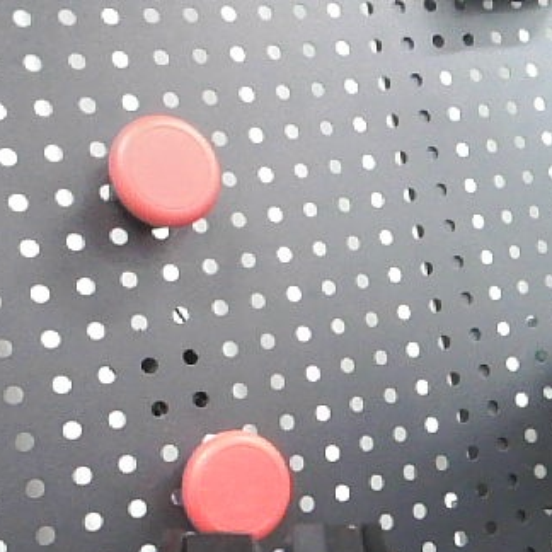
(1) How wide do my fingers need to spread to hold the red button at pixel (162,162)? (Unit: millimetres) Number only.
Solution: 38
